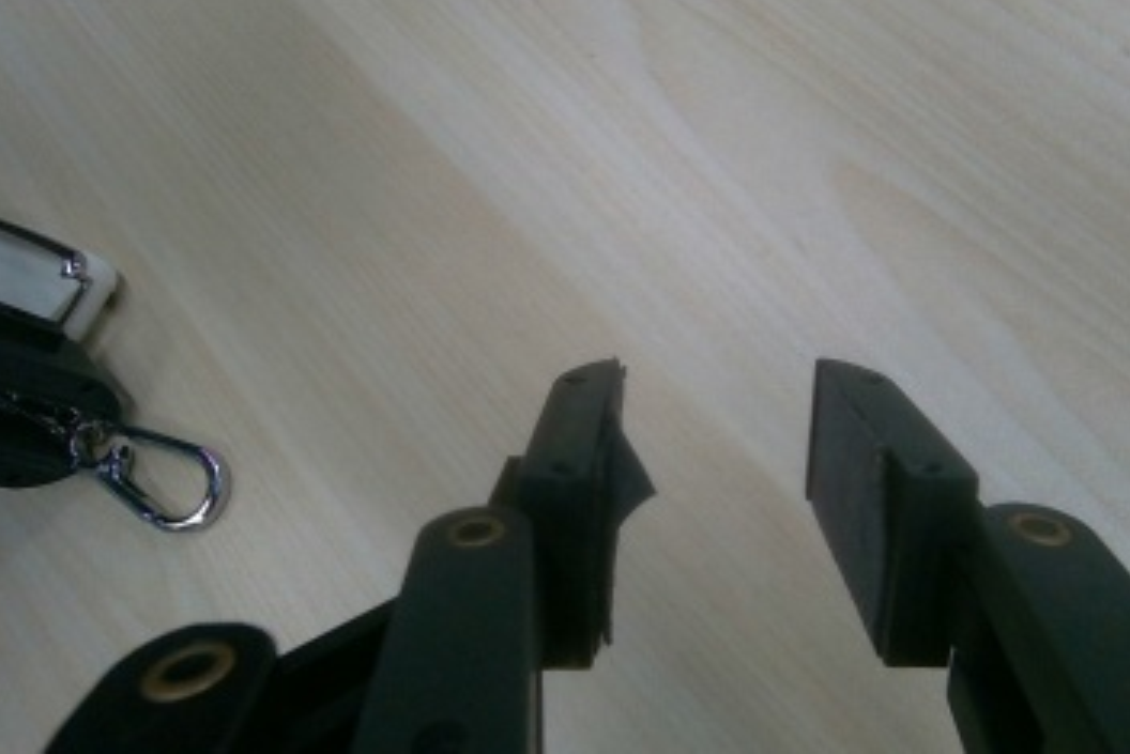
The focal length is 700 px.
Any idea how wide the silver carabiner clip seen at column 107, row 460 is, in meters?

Approximately 0.020 meters.

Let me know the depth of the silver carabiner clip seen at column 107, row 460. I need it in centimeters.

Approximately 17.5 centimeters.

